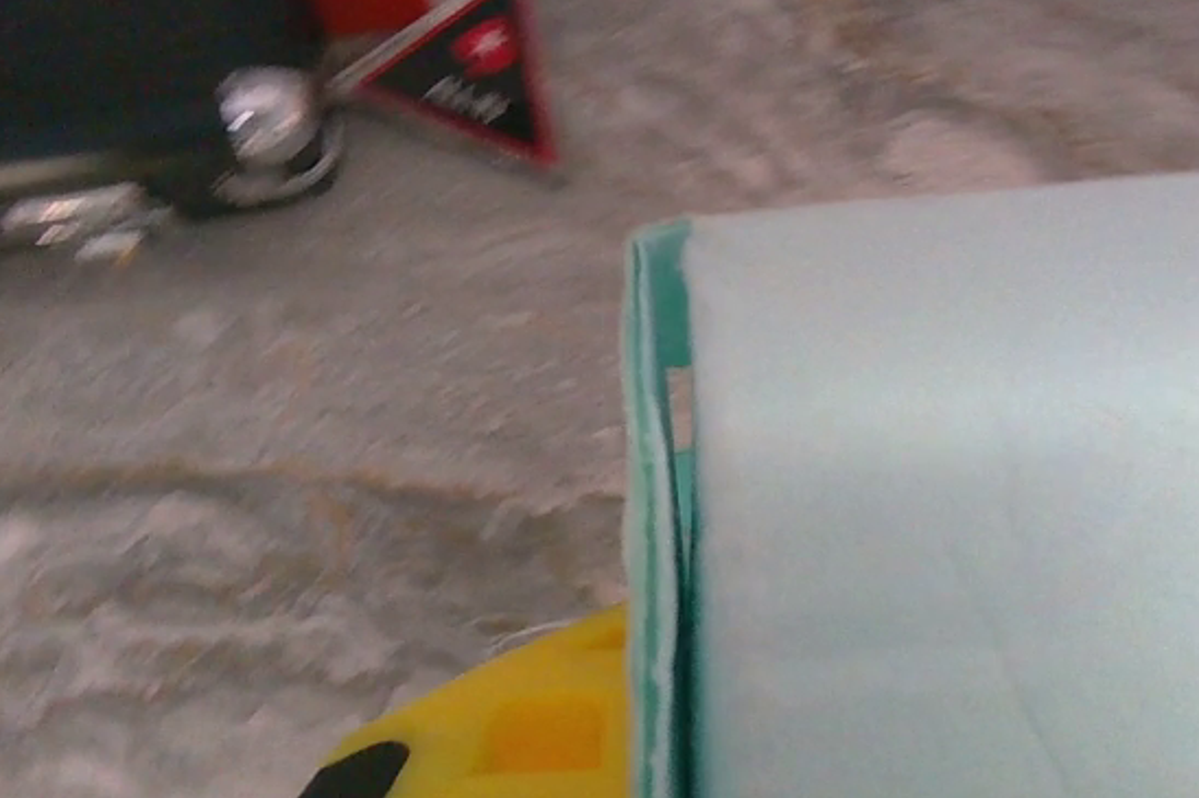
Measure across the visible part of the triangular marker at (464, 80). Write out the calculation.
Actual size ≈ 4.9 cm
Endpoints: (359, 100), (536, 68)
Apparent size = √((536 − 359)² + (100 − 68)²) = 180 px
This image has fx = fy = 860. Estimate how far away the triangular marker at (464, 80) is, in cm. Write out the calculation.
Distance from the camera = focal length × actual size / apparent size = 860 × 4.9 / 180 = 23.4 cm
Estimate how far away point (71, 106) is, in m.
0.169
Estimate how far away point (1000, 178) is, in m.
0.280
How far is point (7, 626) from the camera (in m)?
0.215
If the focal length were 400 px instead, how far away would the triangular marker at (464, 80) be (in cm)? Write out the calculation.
Distance from the camera = focal length × actual size / apparent size = 400 × 4.9 / 180 = 10.9 cm
